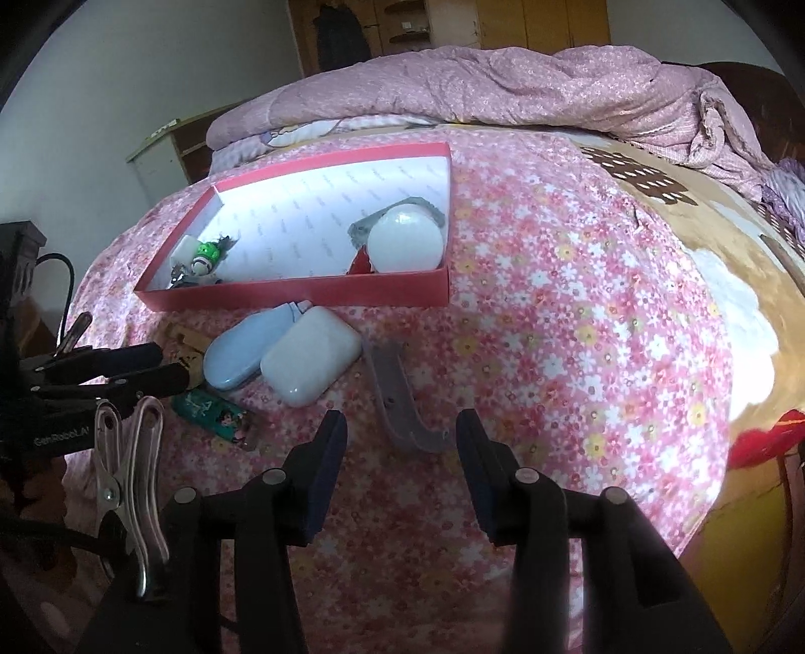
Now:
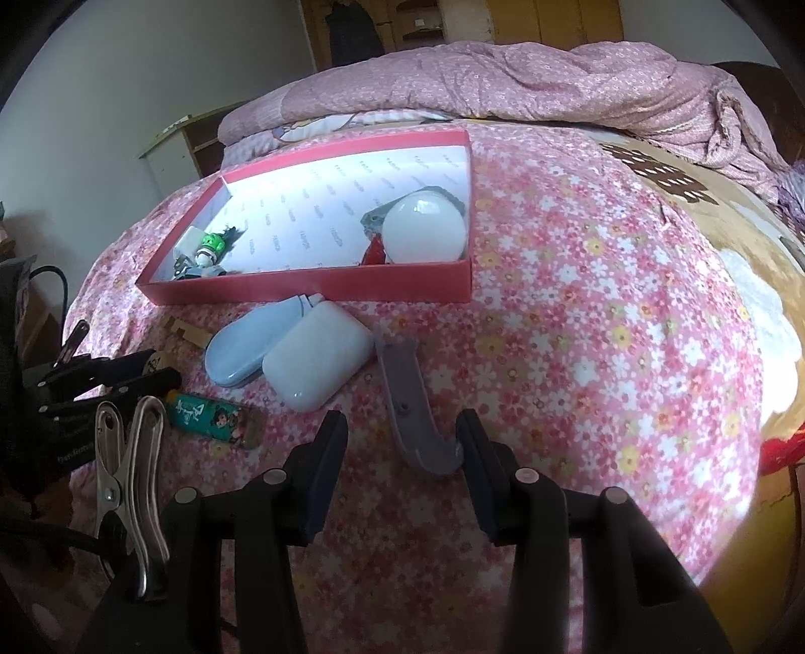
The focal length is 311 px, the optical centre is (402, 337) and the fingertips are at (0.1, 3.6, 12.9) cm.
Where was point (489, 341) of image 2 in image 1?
[465, 341]
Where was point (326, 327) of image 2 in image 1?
[319, 331]
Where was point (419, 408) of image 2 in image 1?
[403, 402]
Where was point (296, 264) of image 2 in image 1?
[288, 274]
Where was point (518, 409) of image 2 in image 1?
[492, 401]
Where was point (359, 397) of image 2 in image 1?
[349, 393]
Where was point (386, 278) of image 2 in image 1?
[371, 286]
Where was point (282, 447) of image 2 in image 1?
[280, 441]
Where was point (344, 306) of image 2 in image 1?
[334, 311]
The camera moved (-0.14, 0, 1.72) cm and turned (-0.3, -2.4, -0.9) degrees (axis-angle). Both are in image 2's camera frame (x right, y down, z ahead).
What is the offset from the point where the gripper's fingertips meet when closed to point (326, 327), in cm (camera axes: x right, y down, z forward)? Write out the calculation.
Match in image 1: (319, 331)
Lens distortion: small
Without the rotation = (319, 331) rotated by (0.3, 2.4, 0.9) degrees = (333, 328)
Disparity in x = 333 - 326 = 7 px, too small to triangulate
Estimated depth ≈ 15.1 cm
Right of the camera = (x - centre x) × depth / focal length = (326 - 402) × 15.1 / 311 = -3.7 cm
Down from the camera = (y - centre y) × depth / focal length = (327 - 337) × 15.1 / 311 = -0.5 cm
From the fingertips = (right, down, depth) - fingertips = (-3.7, -0.5, 15.1) - (0.1, 3.6, 12.9) = (-3.8, -4.1, 2.2) cm
Is that point where the fingertips would close? no
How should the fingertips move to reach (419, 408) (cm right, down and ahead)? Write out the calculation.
Match in image 1: (403, 402)
Lens distortion: small
Without the rotation = (403, 402) rotated by (0.3, 2.4, 0.9) degrees = (415, 400)
Disparity in y = 400 - 408 = -8 px, too small to triangulate
Estimated depth ≈ 12.7 cm
Right of the camera = (x - centre x) × depth / focal length = (419 - 402) × 12.7 / 311 = 0.7 cm
Down from the camera = (y - centre y) × depth / focal length = (408 - 337) × 12.7 / 311 = 2.9 cm
From the fingertips = (right, down, depth) - fingertips = (0.7, 2.9, 12.7) - (0.1, 3.6, 12.9) = (0.6, -0.7, -0.2) cm
Is that point where the fingertips would close? yes
